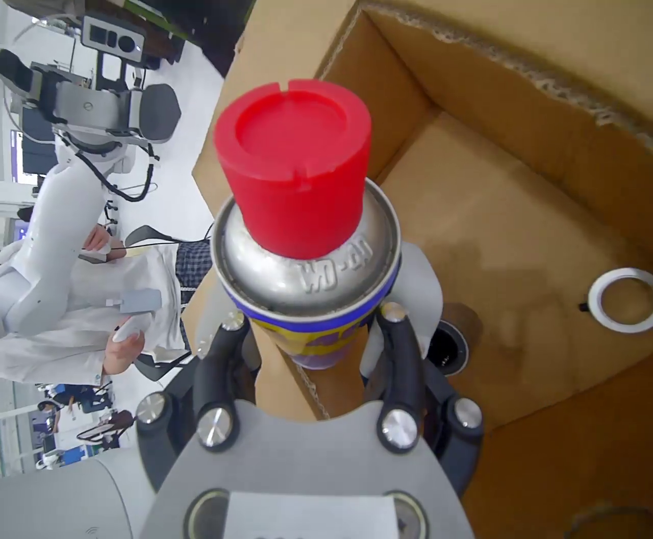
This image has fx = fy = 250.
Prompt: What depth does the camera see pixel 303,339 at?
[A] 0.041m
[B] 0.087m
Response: [B]

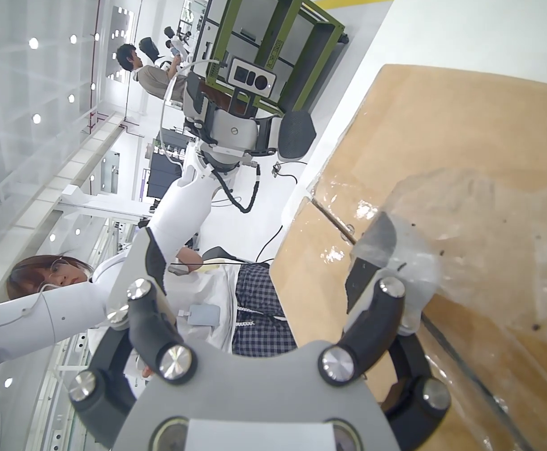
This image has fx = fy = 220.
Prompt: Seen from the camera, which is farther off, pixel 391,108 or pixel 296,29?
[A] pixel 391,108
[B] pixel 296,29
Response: [B]

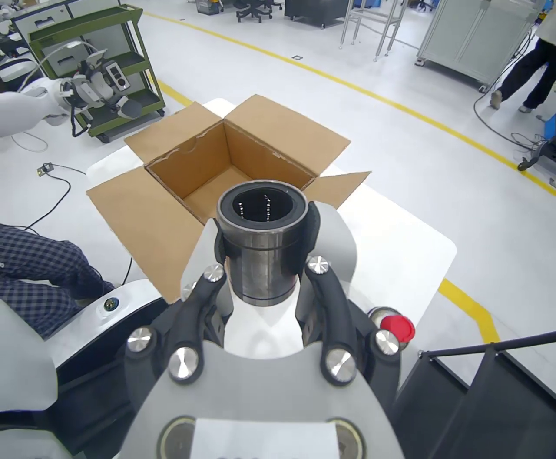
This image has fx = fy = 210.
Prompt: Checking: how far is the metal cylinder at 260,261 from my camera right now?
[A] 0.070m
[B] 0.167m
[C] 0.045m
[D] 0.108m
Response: [D]

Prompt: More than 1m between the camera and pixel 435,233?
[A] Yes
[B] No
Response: [B]

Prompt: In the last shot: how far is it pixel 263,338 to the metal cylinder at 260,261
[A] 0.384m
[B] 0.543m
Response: [A]

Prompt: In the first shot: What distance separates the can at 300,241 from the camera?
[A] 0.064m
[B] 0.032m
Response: [A]

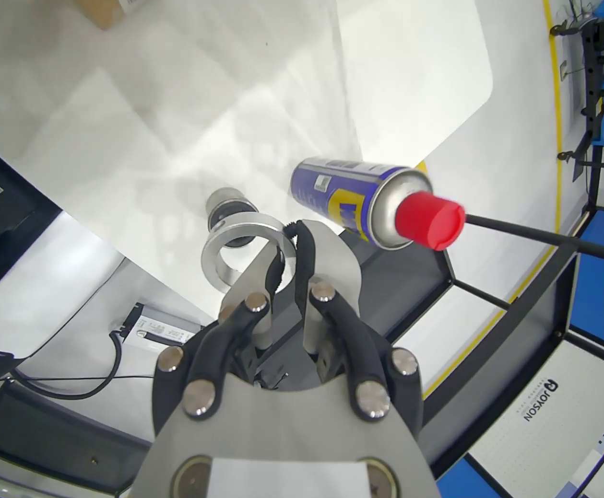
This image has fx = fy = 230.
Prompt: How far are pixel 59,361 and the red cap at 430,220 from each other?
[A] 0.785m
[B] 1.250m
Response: [B]

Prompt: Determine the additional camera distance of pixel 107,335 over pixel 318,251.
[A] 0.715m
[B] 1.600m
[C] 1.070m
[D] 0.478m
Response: [A]

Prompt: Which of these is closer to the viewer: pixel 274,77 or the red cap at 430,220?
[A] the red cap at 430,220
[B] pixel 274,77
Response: [A]

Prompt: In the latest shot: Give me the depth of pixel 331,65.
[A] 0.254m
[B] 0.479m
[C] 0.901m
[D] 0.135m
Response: [A]

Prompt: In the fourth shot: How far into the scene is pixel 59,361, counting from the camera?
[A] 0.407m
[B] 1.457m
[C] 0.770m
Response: [C]

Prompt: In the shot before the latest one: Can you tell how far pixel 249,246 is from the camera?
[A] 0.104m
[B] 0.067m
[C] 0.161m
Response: [A]

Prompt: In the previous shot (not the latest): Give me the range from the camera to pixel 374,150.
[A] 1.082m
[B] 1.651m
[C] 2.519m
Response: [B]

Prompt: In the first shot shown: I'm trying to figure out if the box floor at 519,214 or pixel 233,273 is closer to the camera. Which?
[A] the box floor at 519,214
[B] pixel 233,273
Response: [B]

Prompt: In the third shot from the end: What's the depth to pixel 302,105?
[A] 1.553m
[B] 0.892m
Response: [A]

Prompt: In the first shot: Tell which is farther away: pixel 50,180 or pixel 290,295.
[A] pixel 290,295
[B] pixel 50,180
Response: [B]

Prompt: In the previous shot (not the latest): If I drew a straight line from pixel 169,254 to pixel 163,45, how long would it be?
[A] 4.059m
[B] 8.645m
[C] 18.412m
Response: [A]

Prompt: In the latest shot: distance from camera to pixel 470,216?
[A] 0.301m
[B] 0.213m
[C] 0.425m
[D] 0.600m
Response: [D]

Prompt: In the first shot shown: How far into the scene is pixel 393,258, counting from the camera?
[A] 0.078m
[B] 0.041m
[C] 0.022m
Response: [A]

